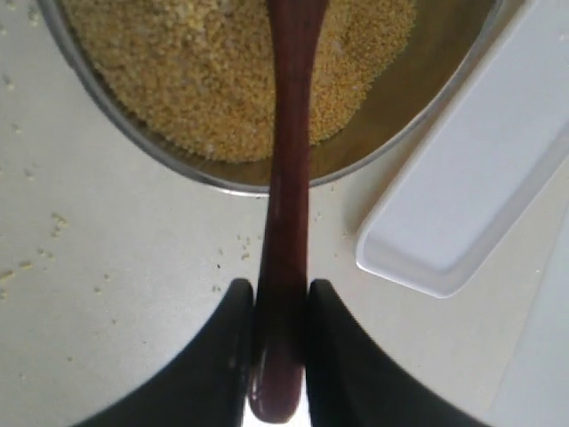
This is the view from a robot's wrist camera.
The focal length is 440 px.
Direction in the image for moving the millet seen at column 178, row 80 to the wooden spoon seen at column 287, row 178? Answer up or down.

down

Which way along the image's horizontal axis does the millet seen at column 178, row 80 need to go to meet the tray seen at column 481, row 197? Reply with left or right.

right

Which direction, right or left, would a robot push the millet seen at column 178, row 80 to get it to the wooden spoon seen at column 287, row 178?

right

